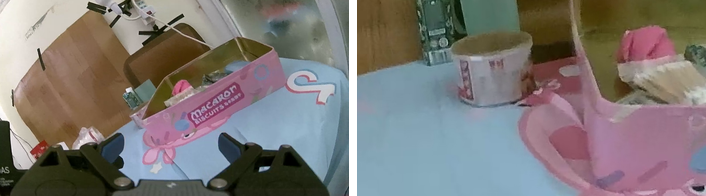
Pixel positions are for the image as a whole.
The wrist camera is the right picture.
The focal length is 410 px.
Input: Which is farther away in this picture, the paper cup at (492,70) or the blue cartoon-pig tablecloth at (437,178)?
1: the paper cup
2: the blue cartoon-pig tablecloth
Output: 1
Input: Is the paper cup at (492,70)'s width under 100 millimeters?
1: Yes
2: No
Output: 1
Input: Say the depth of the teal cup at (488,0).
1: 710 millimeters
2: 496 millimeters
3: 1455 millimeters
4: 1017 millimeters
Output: 2
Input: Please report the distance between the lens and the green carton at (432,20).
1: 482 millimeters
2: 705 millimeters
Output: 1
